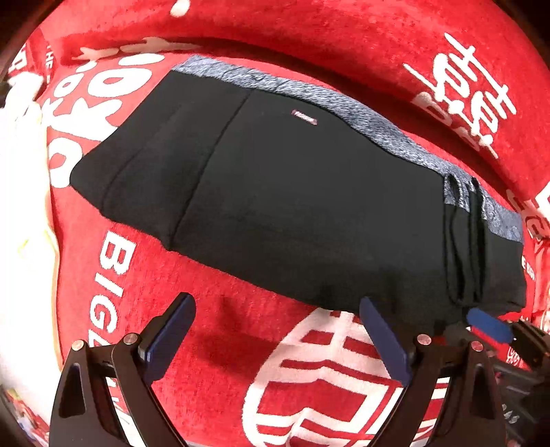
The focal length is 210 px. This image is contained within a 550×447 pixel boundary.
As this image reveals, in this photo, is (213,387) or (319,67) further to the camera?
(319,67)

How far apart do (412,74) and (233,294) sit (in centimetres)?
27.6

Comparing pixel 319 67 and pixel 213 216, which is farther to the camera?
pixel 319 67

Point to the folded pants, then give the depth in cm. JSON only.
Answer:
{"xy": [292, 206], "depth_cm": 14.5}

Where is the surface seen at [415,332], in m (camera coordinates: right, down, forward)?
(0.057, 0.041, 0.066)

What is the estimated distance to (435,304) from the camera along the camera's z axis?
0.489 ft

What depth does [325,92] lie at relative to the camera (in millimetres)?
167

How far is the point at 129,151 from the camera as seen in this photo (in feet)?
0.441

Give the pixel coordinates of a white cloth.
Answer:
(20, 192)

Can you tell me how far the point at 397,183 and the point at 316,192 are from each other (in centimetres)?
8.4

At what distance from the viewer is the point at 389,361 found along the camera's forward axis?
0.220 ft

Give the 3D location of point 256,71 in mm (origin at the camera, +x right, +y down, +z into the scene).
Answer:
(-21, -157, 162)

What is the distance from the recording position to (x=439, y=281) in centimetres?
15.3

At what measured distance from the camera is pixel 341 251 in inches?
5.70

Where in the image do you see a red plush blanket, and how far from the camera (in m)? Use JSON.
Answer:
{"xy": [220, 344], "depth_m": 0.136}

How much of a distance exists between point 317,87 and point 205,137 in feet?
0.385

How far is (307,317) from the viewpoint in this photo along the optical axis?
0.488 feet

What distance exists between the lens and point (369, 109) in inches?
7.04

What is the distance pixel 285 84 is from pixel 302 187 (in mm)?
106
